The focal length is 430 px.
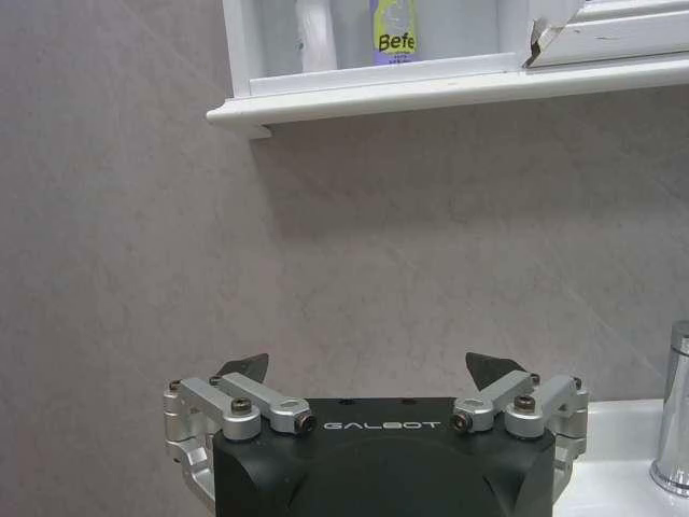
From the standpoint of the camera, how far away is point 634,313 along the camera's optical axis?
1.712 ft

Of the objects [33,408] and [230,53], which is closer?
[230,53]

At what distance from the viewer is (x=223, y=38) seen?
1.652ft

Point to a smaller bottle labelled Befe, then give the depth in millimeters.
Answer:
[396,31], 419 millimeters

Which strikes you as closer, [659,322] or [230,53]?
[230,53]

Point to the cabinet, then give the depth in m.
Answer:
(452, 92), 0.381 m

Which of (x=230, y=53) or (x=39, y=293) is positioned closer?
(x=230, y=53)

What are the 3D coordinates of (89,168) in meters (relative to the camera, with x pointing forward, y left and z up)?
(0.542, 0.330, 0.123)

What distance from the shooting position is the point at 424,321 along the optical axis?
0.544 m

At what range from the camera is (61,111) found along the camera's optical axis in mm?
533

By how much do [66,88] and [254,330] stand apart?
1.267ft

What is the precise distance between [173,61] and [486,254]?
449 millimetres

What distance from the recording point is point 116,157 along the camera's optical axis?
21.14 inches

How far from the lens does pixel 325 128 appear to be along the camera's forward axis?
0.512 meters

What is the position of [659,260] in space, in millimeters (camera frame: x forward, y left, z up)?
(508, -380, 5)

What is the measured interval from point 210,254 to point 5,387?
0.368m

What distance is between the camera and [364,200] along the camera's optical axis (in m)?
0.523

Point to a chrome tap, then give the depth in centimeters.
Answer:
(674, 431), 46.8 centimeters

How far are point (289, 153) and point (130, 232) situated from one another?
0.767ft

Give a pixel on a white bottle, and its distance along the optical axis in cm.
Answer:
(313, 31), 43.0 cm

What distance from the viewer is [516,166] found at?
1.650ft
